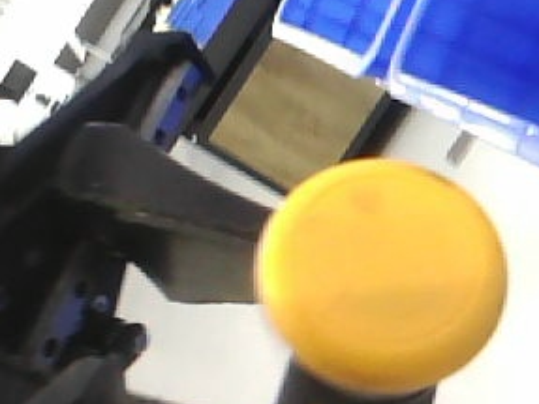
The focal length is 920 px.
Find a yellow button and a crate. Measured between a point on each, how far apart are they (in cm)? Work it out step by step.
Yellow button: at (380, 260), depth ≈ 13.5 cm
Crate: at (519, 34), depth ≈ 59.5 cm
Offset across the image ≈ 14.3 cm
Depth offset = 59.5 − 13.5 = 46.0 cm
Total distance = √(offset across the image² + depth offset²) = √(14.3² + 46.0²) = 48.2 cm
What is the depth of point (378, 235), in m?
0.136
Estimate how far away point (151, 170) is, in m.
0.206
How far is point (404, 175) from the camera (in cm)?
14.1
